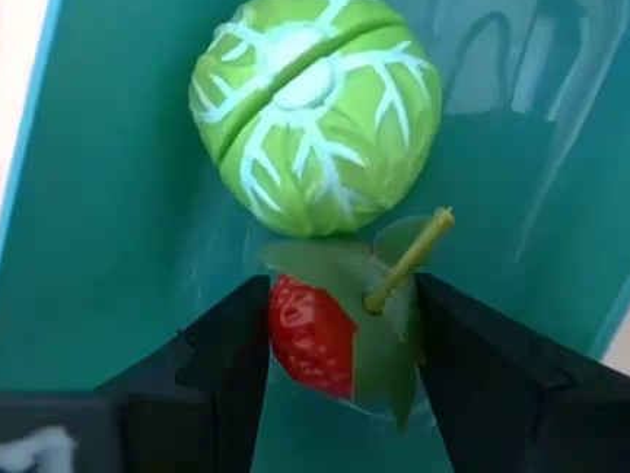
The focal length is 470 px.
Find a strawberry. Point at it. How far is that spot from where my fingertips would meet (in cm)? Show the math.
Where the fingertips would meet: at (339, 292), depth ~ 10.9 cm
Strawberry: at (312, 329), depth ~ 8.2 cm
Ahead = object depth - fingertip depth = 8.2 - 10.9 = -2.7 cm
Right of the fingertips ~ -0.7 cm
Down from the fingertips ~ 0.2 cm
Total distance = sqrt(ahead**2 + right**2 + down**2) = sqrt((-2.7)**2 + (-0.7)**2 + 0.2**2) = 2.8 cm
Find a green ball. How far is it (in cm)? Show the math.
Location: (315, 88)
Edge pixels: (251, 0), (382, 210)
Apparent span = sqrt((382 - 251)**2 + (210 - 0)**2) = 248 px
Physical span ~ 4.6 cm
Distance from the camera = focal length * physical span / apparent span = 470 * 4.6 / 248 = 8.7 cm
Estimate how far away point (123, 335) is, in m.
0.11
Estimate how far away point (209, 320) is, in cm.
7.9
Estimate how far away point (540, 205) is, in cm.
11.2
